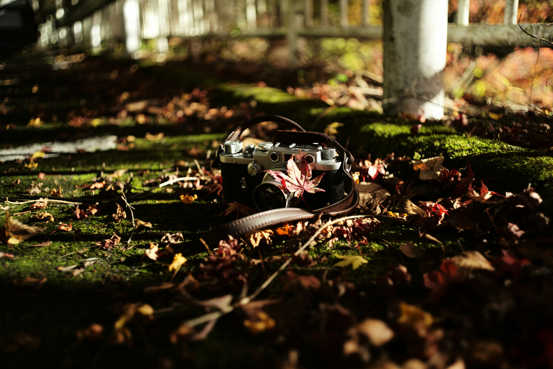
- closer one? the fallen branch located at (x=266, y=283) / the brown leather camera strap located at (x=287, y=211)
- The fallen branch
- Q: distance between the fallen branch located at (x=266, y=283) and the brown leather camera strap located at (x=287, y=211)?
- About 9.5 centimeters
- Say the depth of the vintage rangefinder camera located at (x=277, y=158).
- About 55.1 centimeters
